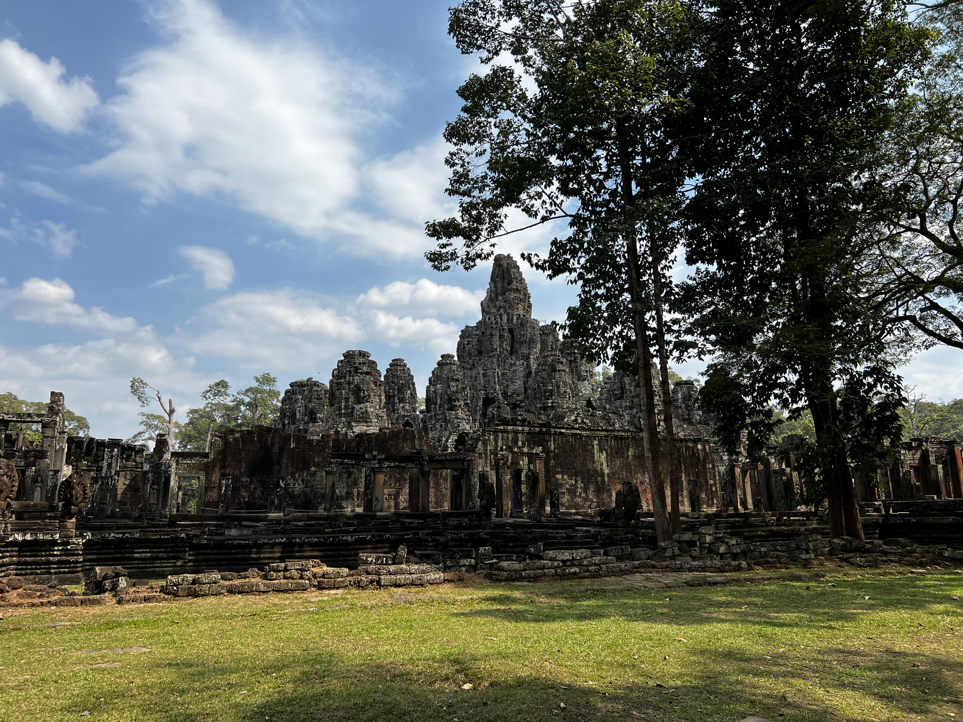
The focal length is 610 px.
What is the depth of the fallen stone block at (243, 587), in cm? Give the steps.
Edges: (226, 587), (255, 586)
Actual size ≈ 37.1 cm
Size in the image = √((255 − 226)² + (587 − 586)²) = 29 px
Depth = focal length × actual size ÷ size in the image = 610 × 37.1 ÷ 29 = 780.4 cm
